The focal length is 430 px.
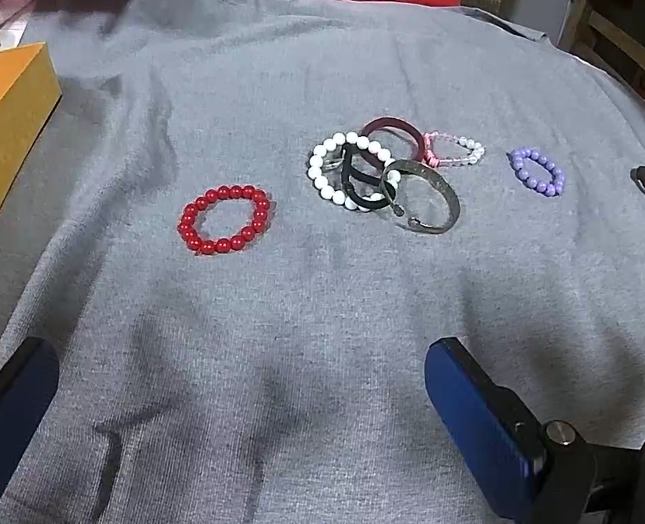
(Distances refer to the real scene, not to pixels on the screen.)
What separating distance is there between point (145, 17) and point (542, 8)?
40.12 inches

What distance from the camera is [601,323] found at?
0.252 m

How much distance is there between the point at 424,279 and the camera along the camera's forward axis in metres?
0.258

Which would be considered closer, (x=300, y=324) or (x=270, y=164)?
(x=300, y=324)

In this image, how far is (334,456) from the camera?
192 millimetres

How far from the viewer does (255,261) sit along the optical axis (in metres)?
0.258

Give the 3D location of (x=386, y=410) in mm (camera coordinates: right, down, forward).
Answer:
(34, 74, 207)

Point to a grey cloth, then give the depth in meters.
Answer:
(239, 73), 0.399 meters

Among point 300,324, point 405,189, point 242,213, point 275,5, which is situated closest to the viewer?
point 300,324

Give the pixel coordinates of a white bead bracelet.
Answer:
[345, 169]

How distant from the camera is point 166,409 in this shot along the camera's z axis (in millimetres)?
193

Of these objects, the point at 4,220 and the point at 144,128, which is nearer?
the point at 4,220

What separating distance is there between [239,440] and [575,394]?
0.192 meters

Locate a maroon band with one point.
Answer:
[394, 133]

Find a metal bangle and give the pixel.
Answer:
[426,199]

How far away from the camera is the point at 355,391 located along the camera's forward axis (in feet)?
0.695

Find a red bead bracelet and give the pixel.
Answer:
(225, 220)

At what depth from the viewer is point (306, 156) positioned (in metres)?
0.320

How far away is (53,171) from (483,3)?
102.8 centimetres

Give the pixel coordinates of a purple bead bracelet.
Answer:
(536,171)

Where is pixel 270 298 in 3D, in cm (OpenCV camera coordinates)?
(-2.9, 2.1, 24.3)

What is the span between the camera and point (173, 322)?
222 mm

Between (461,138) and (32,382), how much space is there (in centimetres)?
35.4
